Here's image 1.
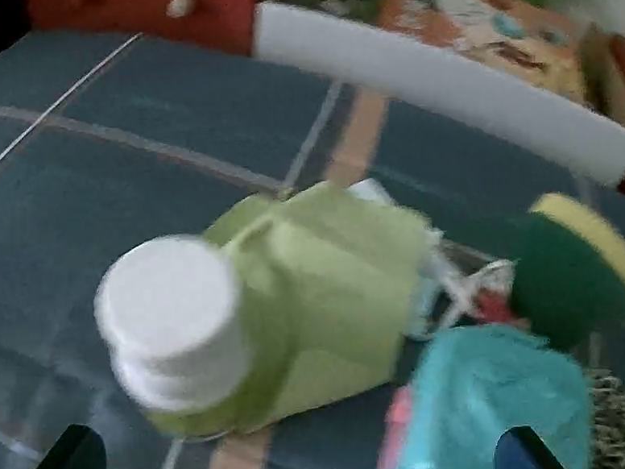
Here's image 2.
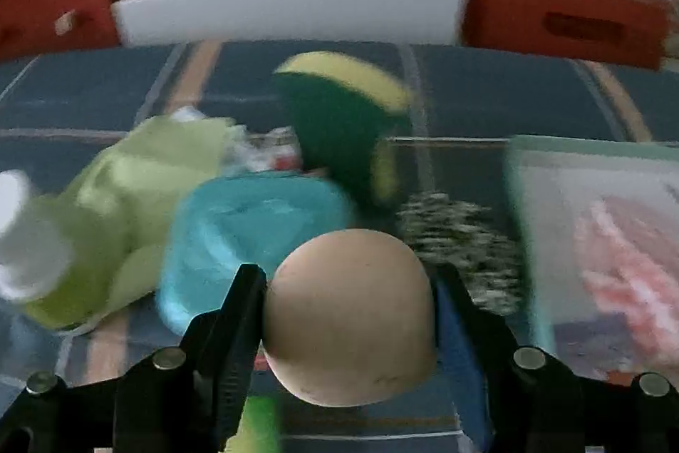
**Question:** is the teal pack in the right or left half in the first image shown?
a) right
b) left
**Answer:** a

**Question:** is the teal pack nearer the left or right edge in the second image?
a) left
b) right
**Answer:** a

